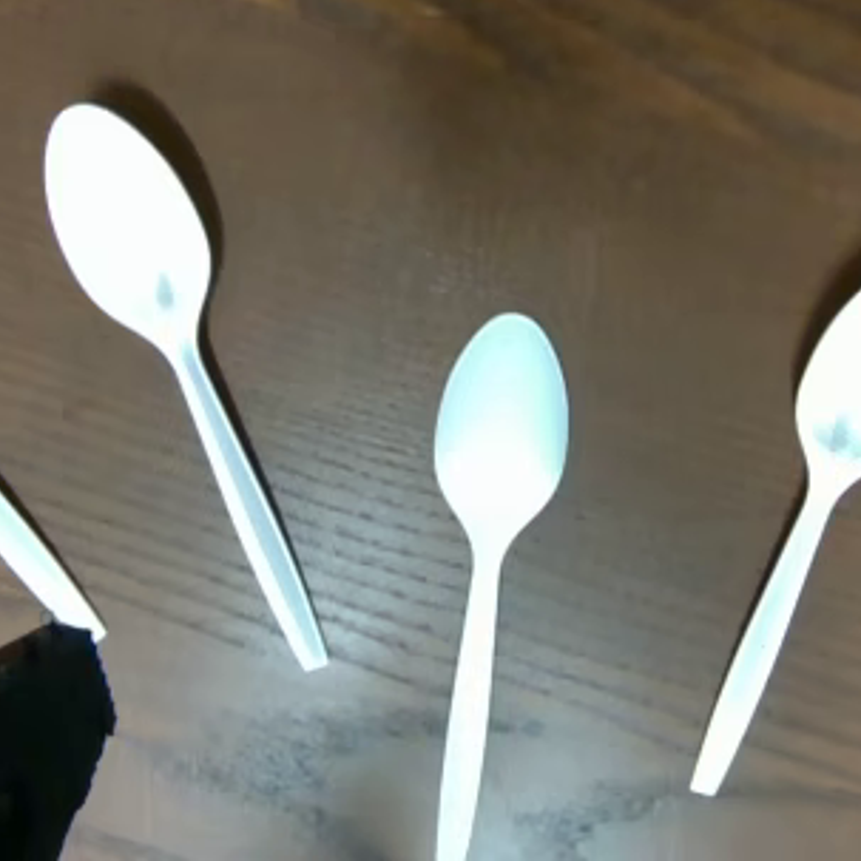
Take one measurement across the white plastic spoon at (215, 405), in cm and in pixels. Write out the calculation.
Real size ≈ 14.0 cm
Edges: (67, 108), (297, 568)
Size in pixels = √((297 - 67)² + (568 - 108)²) = 514 px
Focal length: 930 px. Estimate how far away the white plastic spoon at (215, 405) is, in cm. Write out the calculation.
Distance from the camera = focal length · real size / size in pixels = 930 · 14.0 / 514 = 25.3 cm
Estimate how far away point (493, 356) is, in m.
0.262
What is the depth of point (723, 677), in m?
0.276
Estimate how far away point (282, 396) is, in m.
0.263
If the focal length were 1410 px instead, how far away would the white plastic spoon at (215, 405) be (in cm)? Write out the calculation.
Distance from the camera = focal length · real size / size in pixels = 1410 · 14.0 / 514 = 38.4 cm
